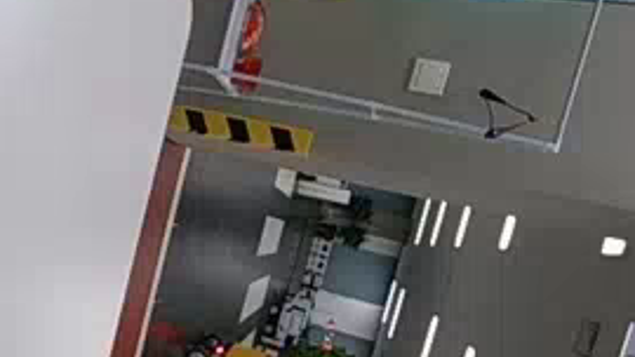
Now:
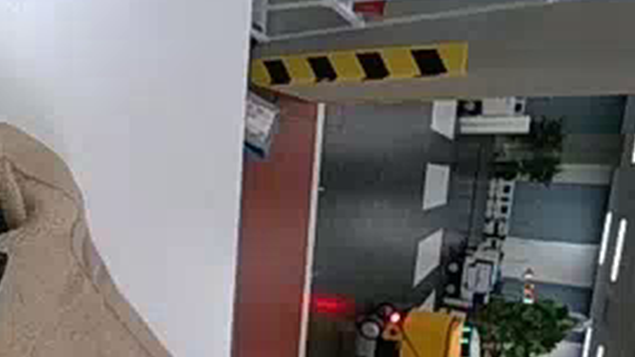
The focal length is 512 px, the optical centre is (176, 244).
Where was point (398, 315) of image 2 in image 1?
[222, 348]
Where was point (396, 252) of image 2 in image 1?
[229, 290]
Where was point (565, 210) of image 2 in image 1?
[365, 273]
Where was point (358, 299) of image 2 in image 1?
[190, 329]
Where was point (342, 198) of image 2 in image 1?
[192, 234]
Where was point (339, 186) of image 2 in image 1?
[191, 223]
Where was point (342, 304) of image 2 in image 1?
[175, 332]
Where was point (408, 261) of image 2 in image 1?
[237, 300]
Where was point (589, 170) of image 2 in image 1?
[385, 243]
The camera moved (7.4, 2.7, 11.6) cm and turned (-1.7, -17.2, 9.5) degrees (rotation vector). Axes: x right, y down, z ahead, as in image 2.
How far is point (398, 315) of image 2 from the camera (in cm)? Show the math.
In image 1: (222, 348)
Lens distortion: small
With the camera's turn undone = (222, 348) rotated by (1.7, 17.2, -9.5) degrees = (402, 317)
Shift in x = 402 - 398 = 4 px, too small to triangulate
Depth by eye: about 403.5 cm
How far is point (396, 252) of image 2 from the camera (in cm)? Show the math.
In image 1: (229, 290)
Lens distortion: small
With the camera's turn undone = (229, 290) rotated by (1.7, 17.2, -9.5) degrees = (400, 254)
Shift in x = 400 - 396 = 4 px, too small to triangulate
Depth by eye: about 513.7 cm
